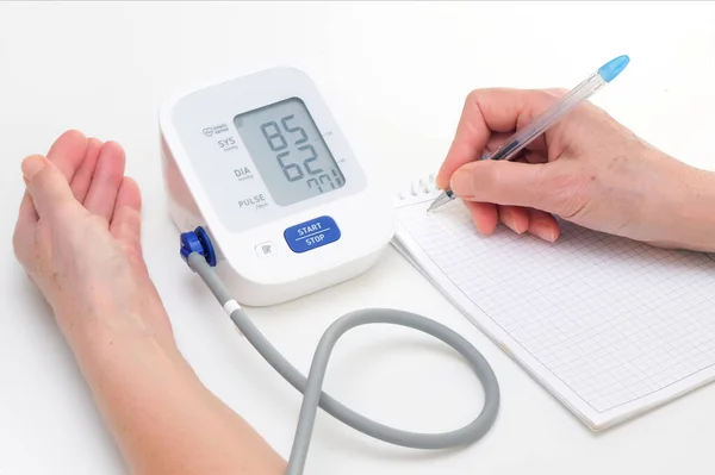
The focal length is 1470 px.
measured depth of the blue start stop button (cm) ... 82.1
the blood pressure monitor est. width (cm) ... 9.6
larger_object the blood pressure monitor or the blue start stop button ... blood pressure monitor
the pen at (548, 117) major axis length (cm) ... 14.4
